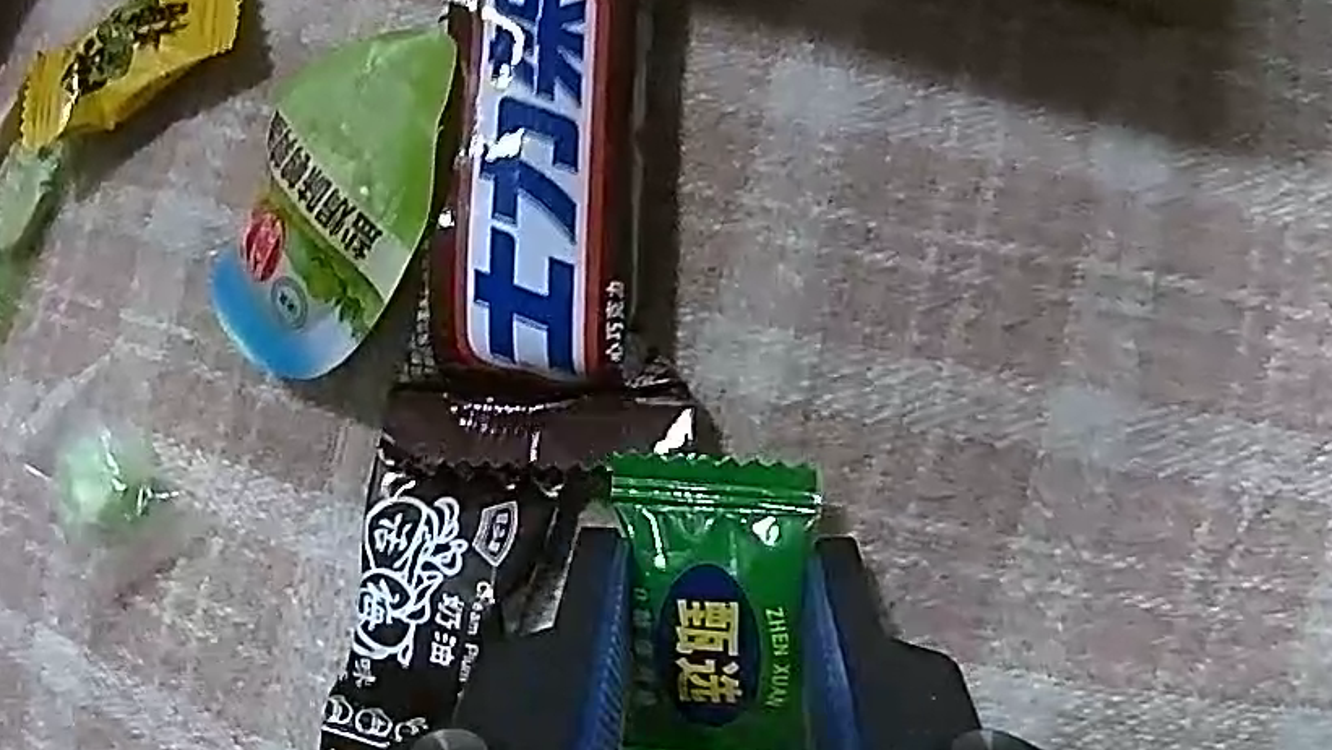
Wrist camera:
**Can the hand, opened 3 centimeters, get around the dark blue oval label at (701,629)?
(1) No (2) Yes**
(2) Yes

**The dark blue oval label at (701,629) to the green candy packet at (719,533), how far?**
1.2 centimeters.

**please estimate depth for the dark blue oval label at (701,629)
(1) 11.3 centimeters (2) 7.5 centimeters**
(1) 11.3 centimeters

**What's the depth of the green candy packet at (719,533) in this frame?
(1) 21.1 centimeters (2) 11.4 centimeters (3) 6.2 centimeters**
(2) 11.4 centimeters

